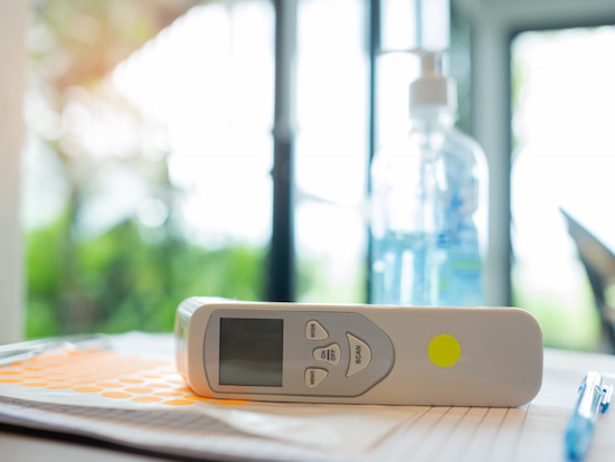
<question>Edge to edge, how wide is the digital infrared thermometer near (360,354) in millimeters? Answer in a sentence.</question>
<answer>To fit around the digital infrared thermometer near (360,354), the fingers should spread 42 millimeters.</answer>
<question>Give me a length estimate for the digital infrared thermometer near (360,354). Measure in millimeters. Answer in a sentence.</question>
<answer>The real-world length of the digital infrared thermometer near (360,354) comes to approximately 164 millimeters.</answer>
<question>the pump nozzle near (432,84) how wide
Measure in millimeters. Answer in a sentence.</question>
<answer>The pump nozzle near (432,84) is roughly 28 millimeters across.</answer>
<question>What distance is the pump nozzle near (432,84) from the camera at in millimeters? Answer in a sentence.</question>
<answer>The pump nozzle near (432,84) sits 659 millimeters from the camera.</answer>
